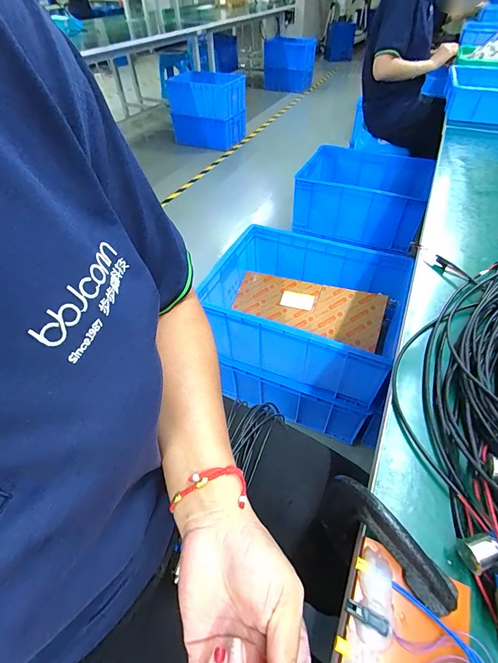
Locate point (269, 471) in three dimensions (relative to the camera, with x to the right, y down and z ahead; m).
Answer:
(0.025, 0.171, 0.403)

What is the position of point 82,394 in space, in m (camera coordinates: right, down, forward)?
(-0.085, 0.032, 0.169)

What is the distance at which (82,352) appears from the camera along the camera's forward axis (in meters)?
0.17

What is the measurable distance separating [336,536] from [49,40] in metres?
0.44

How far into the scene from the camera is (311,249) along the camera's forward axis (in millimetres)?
1029

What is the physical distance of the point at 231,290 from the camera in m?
1.03

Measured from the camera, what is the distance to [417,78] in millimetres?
1434

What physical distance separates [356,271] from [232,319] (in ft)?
1.47

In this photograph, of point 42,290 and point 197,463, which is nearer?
point 42,290

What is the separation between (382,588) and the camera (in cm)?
21.9

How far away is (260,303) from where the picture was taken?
3.437ft

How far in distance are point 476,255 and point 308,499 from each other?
0.41m

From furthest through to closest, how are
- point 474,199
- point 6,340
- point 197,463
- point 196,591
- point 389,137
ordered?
1. point 389,137
2. point 474,199
3. point 197,463
4. point 196,591
5. point 6,340

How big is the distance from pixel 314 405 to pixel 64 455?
82.7 cm

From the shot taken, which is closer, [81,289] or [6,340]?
[6,340]

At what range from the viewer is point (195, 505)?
0.25 meters

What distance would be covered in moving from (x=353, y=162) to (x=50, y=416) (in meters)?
1.69

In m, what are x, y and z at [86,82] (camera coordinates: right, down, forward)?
(-0.093, -0.143, 0.185)

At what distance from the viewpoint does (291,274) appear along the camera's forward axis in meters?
1.12

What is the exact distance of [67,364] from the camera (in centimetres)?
16.5

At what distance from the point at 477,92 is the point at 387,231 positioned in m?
0.52

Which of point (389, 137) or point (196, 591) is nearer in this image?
point (196, 591)

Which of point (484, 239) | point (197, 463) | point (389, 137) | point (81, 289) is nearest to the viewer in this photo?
point (81, 289)
